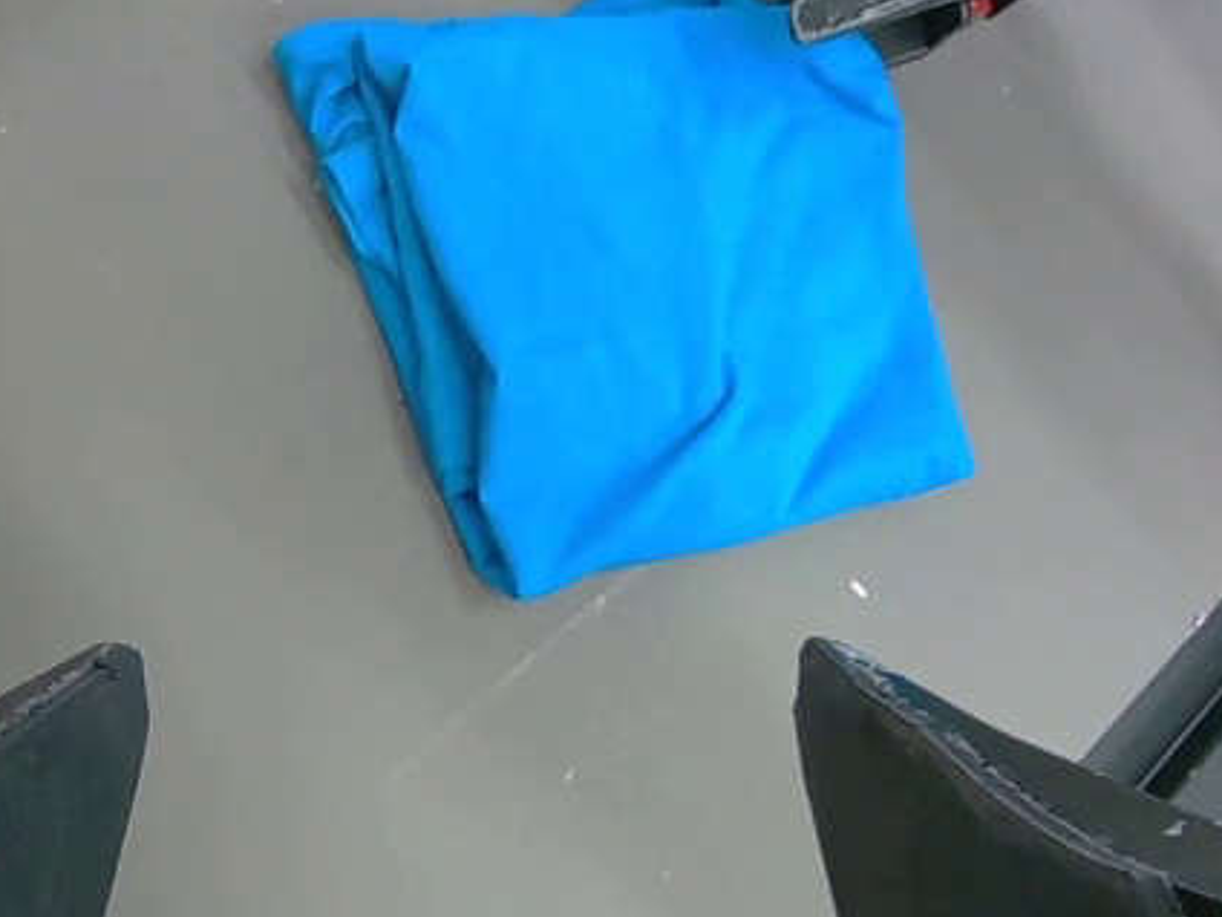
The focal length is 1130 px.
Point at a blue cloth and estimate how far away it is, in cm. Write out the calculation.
Position in the image: (626, 220)
Endpoints: (568, 16), (707, 549)
Apparent span = sqrt((707 - 568)**2 + (549 - 16)**2) = 551 px
True span ~ 20.2 cm
Depth = focal length * true span / apparent span = 1130 * 20.2 / 551 = 41.4 cm
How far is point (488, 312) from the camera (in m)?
0.389
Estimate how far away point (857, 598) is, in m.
0.449
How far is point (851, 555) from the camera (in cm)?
45.1
